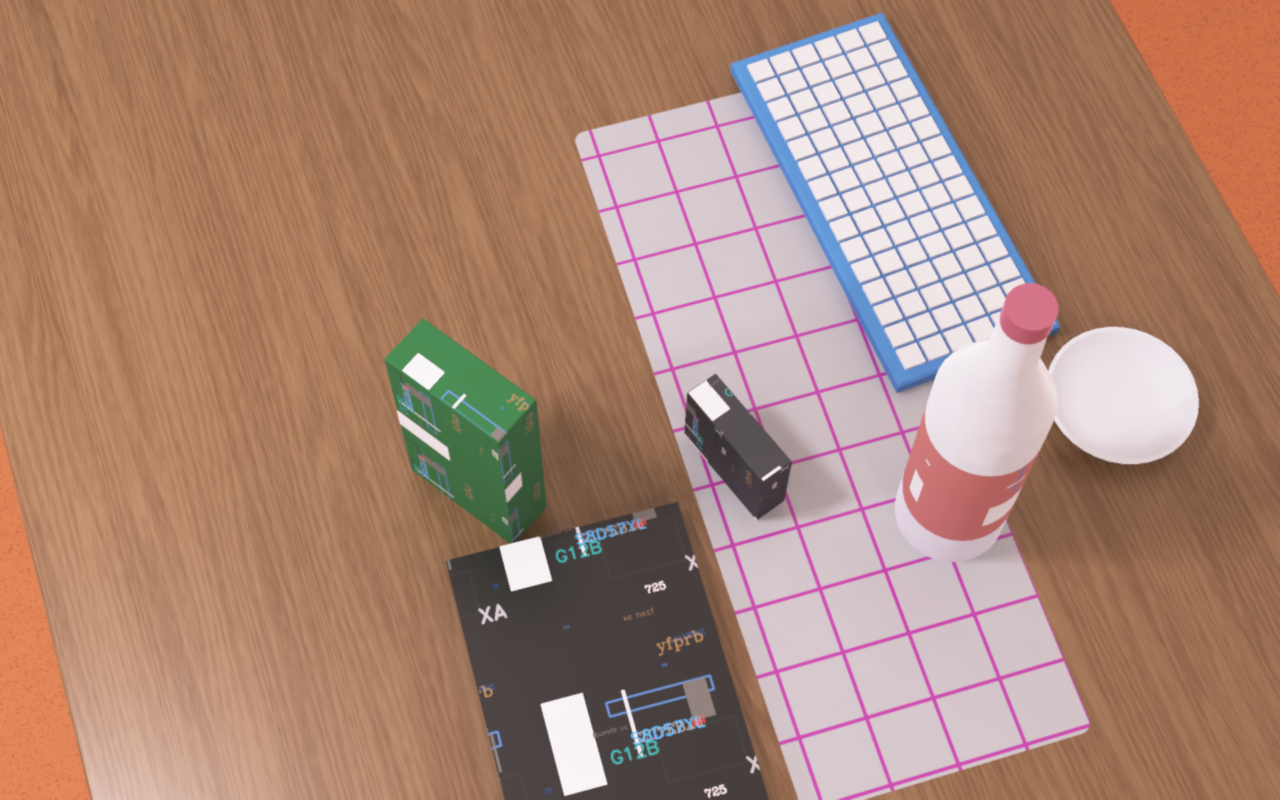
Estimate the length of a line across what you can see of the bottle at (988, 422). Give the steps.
Actual size: about 7.3 cm
Opposite edges: (928, 401), (1043, 441)
Apparent size = sqrt((1043 - 928)^2 + (441 - 401)^2) = 122 px
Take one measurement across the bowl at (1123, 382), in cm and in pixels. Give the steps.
Actual size: about 10.3 cm
Opposite edges: (1117, 327), (1132, 463)
Apparent size = sqrt((1132 - 1117)^2 + (463 - 327)^2) = 137 px
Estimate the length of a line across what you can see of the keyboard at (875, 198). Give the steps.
Actual size: about 13.3 cm
Opposite edges: (813, 231), (962, 154)
Apparent size = sqrt((962 - 813)^2 + (231 - 154)^2) = 168 px
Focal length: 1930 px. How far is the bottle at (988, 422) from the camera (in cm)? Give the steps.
Depth = focal length * actual size / apparent size = 1930 * 7.3 / 122 = 115.5 cm
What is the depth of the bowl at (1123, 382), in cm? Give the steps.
Depth = focal length * actual size / apparent size = 1930 * 10.3 / 137 = 145.1 cm
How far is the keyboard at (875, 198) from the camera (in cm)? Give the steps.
Depth = focal length * actual size / apparent size = 1930 * 13.3 / 168 = 152.8 cm
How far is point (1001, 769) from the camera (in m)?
1.268
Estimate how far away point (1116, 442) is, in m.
1.365
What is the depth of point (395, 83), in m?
1.497
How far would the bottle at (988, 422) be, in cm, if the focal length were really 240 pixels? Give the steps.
Depth = focal length * actual size / apparent size = 240 * 7.3 / 122 = 14.4 cm
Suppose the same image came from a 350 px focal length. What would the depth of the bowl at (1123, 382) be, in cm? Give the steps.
Depth = focal length * actual size / apparent size = 350 * 10.3 / 137 = 26.3 cm
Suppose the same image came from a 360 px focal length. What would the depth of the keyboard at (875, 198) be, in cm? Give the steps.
Depth = focal length * actual size / apparent size = 360 * 13.3 / 168 = 28.5 cm
